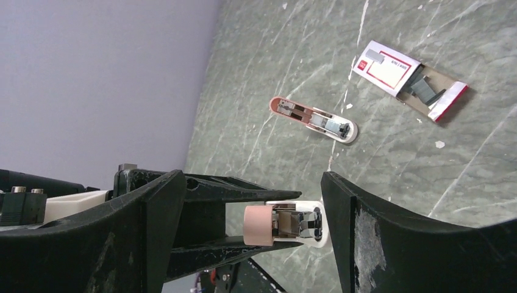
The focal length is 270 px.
> What would you say the width of the box is? Answer in mm. Roughly is fine.
39 mm
